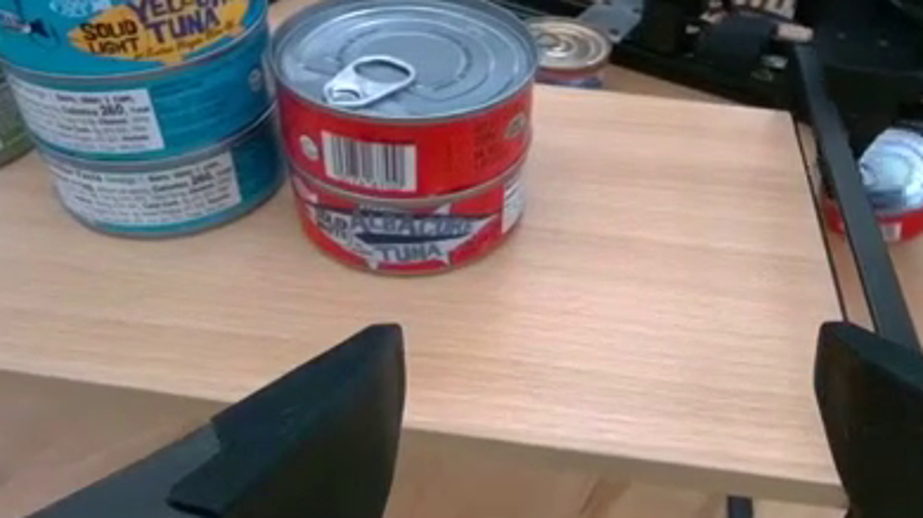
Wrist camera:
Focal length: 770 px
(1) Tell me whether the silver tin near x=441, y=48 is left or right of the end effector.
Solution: Left.
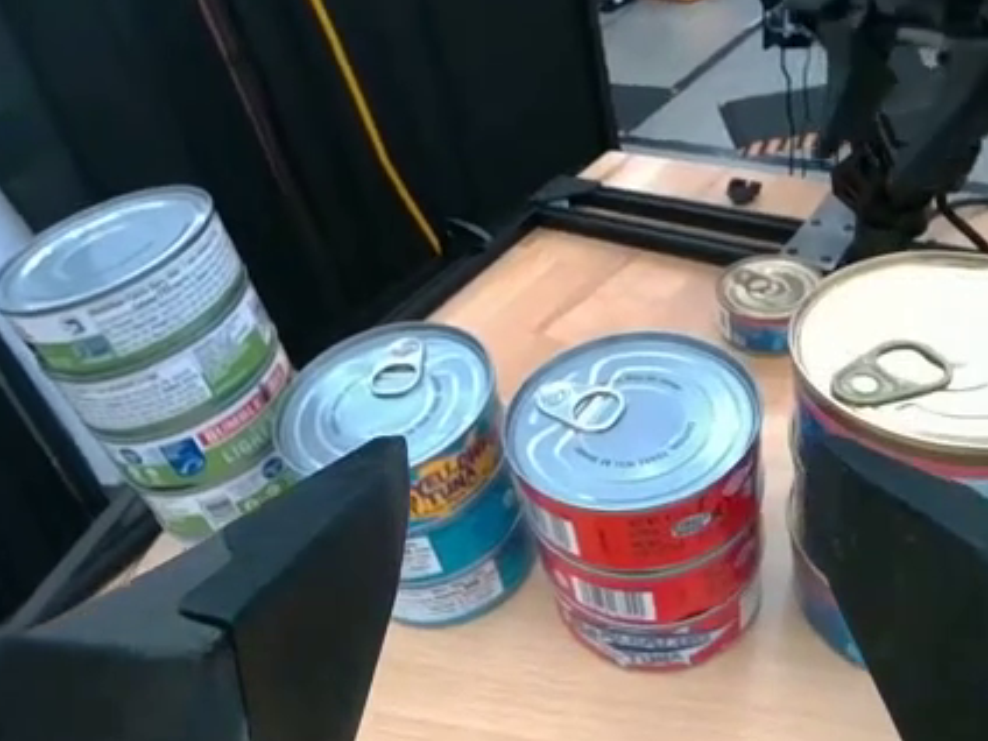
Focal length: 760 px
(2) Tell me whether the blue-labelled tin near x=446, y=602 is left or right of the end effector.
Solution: Left.
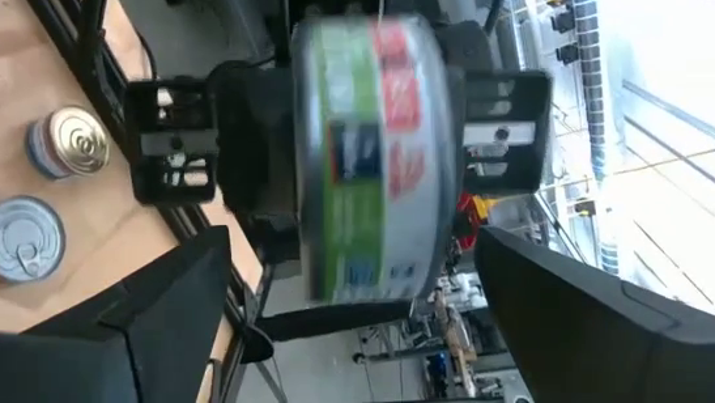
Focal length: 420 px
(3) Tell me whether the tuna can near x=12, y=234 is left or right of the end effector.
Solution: Left.
